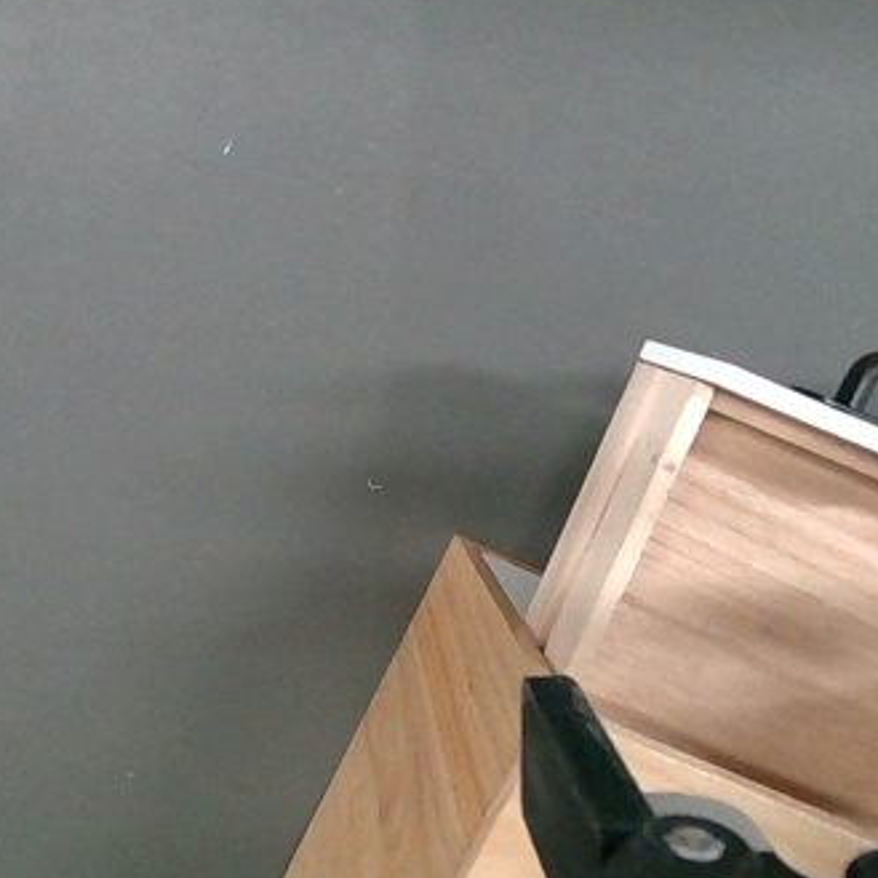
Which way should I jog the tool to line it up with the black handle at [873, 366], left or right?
right

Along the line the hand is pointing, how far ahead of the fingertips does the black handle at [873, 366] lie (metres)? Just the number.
0.268

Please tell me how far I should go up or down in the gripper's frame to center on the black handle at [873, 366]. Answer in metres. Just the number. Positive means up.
0.035

